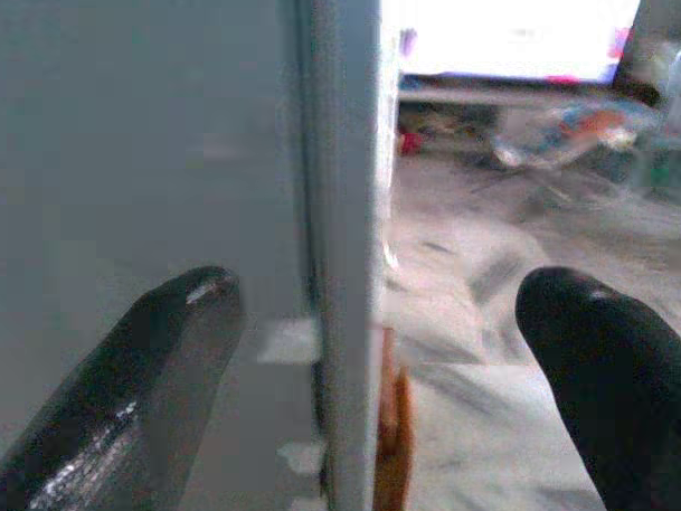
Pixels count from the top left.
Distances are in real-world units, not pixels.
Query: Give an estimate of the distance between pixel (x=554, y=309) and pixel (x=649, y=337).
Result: 0.022 m.
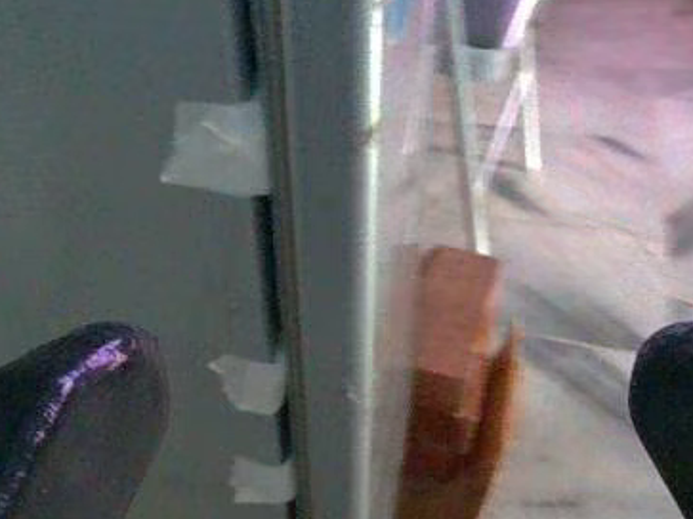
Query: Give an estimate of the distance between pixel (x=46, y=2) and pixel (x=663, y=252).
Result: 1.214 m.
